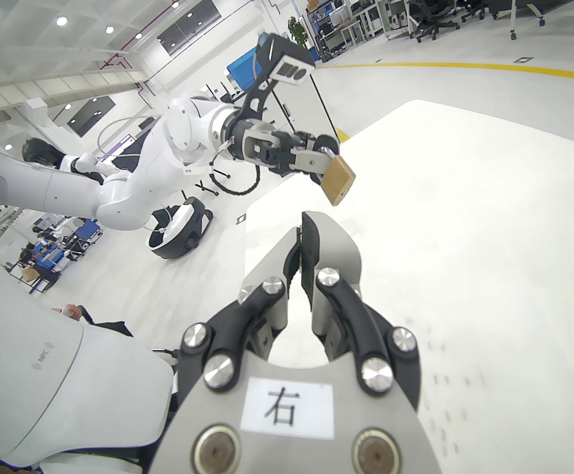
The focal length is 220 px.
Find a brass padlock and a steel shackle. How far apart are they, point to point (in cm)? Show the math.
Brass padlock: at (339, 180), depth ≈ 22.4 cm
Steel shackle: at (326, 150), depth ≈ 23.9 cm
Gap across the image ≈ 3.8 cm
Depth gap = 23.9 − 22.4 = 1.5 cm
Straight-line distance = √(gap across the image² + depth gap²) = √(3.8² + 1.5²) = 4.1 cm
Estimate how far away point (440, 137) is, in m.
0.416
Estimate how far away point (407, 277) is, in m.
0.278
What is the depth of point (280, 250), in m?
0.107
